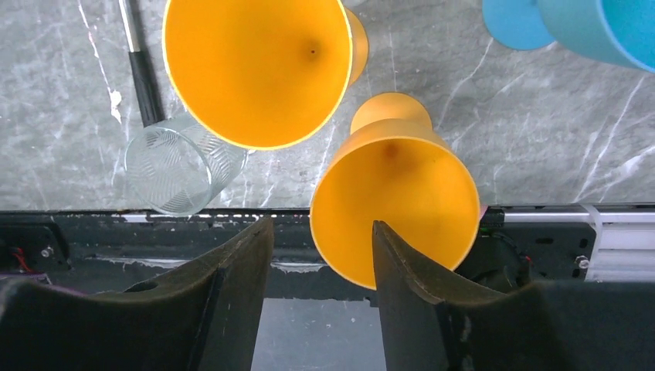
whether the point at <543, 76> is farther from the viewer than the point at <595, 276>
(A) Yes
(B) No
(B) No
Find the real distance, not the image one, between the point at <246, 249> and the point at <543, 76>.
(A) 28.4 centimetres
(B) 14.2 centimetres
(A) 28.4 centimetres
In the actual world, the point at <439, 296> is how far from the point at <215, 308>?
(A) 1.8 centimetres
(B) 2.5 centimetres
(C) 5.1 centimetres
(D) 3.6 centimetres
(C) 5.1 centimetres
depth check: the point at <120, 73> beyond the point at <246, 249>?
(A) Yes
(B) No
(A) Yes
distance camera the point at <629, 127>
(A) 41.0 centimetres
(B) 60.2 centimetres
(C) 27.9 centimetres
(C) 27.9 centimetres
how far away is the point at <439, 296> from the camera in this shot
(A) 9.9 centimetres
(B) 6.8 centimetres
(B) 6.8 centimetres
